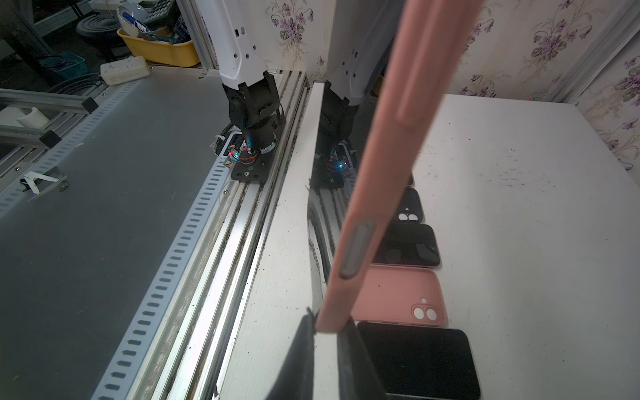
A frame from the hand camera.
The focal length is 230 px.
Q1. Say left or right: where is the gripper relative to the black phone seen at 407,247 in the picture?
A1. left

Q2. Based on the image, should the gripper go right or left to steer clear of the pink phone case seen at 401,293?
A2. left

